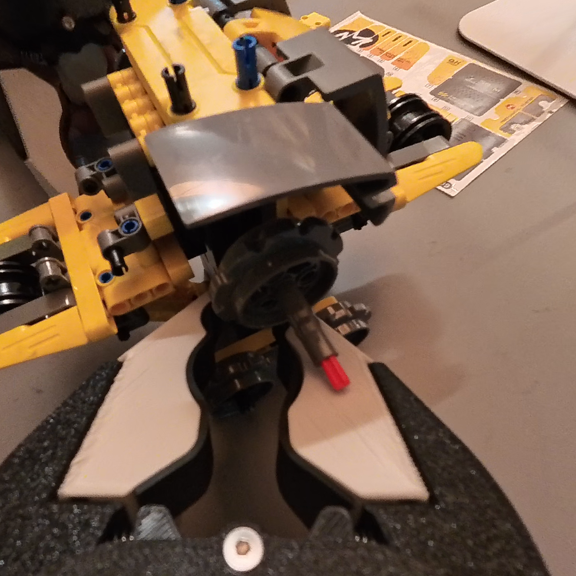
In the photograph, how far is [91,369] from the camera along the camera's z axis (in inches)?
6.72

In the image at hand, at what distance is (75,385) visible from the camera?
0.166m

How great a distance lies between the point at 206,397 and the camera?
131 millimetres

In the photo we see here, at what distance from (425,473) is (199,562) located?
1.76 inches

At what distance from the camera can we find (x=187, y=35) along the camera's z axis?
4.33 inches

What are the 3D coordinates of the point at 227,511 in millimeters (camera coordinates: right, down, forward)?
(-26, 96, 137)

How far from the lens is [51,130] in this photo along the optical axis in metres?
0.181

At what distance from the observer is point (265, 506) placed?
0.139m

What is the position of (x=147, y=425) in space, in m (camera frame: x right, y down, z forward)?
(-0.031, 0.030, 0.070)

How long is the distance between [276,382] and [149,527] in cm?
11.8

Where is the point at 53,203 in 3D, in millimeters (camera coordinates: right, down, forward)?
(-94, -32, 133)

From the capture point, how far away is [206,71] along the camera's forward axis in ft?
0.330

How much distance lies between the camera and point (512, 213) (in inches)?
8.88

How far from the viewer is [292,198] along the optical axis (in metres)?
0.096

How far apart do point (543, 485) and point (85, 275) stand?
19.6cm
